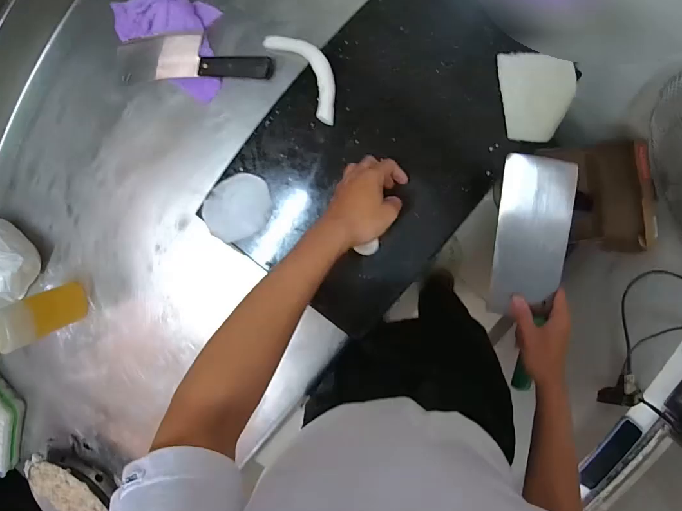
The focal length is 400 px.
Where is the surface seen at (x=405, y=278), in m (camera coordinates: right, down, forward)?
(0.089, 0.032, 0.548)

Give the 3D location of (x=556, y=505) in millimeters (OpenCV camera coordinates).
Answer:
(263, 299, 358)

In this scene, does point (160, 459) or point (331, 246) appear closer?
point (160, 459)

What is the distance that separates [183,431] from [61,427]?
70.5 cm

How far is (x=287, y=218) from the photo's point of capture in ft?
1.825

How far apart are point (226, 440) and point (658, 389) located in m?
0.783

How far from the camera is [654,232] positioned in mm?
758

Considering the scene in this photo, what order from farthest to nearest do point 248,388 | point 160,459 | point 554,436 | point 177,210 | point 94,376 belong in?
point 94,376, point 177,210, point 554,436, point 248,388, point 160,459

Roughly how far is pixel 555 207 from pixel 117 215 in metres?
0.657

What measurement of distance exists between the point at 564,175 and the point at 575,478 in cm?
37.5

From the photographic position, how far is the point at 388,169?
1.578ft

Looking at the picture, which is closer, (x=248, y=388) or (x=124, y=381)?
(x=248, y=388)

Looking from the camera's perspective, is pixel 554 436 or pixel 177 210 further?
pixel 177 210

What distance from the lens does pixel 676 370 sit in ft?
1.814

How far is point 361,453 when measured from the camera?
27.0 cm

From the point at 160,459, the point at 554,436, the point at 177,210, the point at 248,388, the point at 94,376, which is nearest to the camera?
the point at 160,459

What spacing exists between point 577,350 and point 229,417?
3.100 feet

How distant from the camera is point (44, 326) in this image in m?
0.619

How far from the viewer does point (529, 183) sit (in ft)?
1.388

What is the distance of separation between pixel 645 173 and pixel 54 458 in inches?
63.32

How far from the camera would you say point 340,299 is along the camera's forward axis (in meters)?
0.563

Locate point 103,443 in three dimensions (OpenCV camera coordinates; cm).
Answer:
(-52.1, 39.1, 67.2)

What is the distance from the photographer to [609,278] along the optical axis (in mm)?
864
